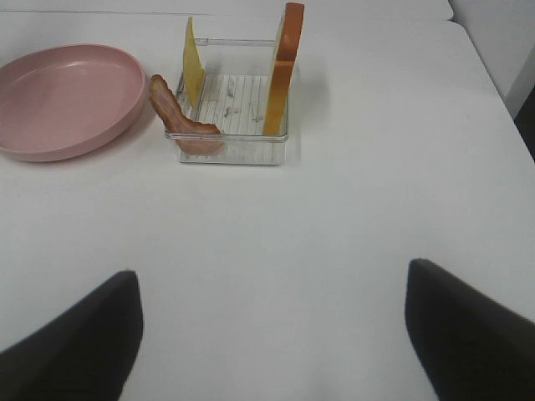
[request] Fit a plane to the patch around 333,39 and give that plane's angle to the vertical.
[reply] ~90 deg
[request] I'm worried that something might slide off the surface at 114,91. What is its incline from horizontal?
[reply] ~2 deg
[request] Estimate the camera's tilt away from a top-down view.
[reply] ~38 deg
